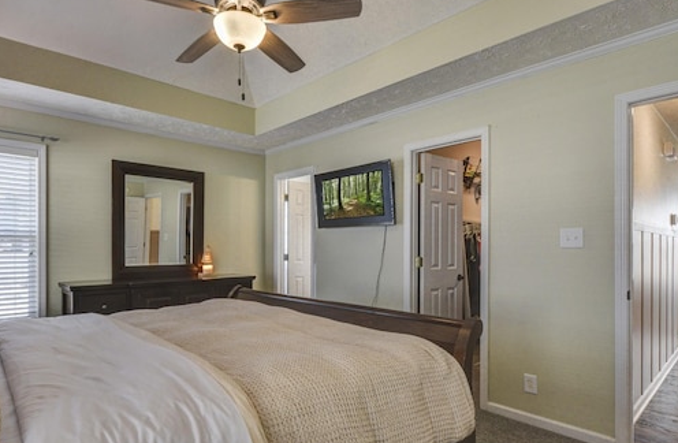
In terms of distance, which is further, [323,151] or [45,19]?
[323,151]

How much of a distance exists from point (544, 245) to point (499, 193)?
487mm

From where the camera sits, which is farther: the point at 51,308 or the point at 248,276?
the point at 248,276

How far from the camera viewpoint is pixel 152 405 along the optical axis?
0.95 metres

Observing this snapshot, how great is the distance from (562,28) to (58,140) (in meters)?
3.90

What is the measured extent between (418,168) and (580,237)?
1.42m

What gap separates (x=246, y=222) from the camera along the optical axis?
4.99m

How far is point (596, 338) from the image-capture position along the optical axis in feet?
8.64

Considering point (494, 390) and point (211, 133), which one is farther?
point (211, 133)

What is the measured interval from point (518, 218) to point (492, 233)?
0.21 metres

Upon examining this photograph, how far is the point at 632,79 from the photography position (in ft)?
8.58

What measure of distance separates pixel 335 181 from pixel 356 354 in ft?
9.56

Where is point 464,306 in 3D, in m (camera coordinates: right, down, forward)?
(1.31, 0.92, 4.43)

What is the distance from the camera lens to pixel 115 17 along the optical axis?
3.08 metres

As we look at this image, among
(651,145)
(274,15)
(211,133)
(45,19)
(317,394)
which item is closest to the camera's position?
(317,394)

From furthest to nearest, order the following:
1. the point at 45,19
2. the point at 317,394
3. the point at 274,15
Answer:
the point at 45,19 → the point at 274,15 → the point at 317,394

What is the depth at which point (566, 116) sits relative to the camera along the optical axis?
2.84 metres

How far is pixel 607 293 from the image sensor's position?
2612 millimetres

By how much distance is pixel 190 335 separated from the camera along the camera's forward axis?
178cm

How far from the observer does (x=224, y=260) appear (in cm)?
474

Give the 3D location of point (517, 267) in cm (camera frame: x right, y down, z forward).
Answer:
(125, 33, 300)

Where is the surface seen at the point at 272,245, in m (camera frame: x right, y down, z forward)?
(-0.86, 0.31, 5.10)

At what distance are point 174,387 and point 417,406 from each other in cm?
86
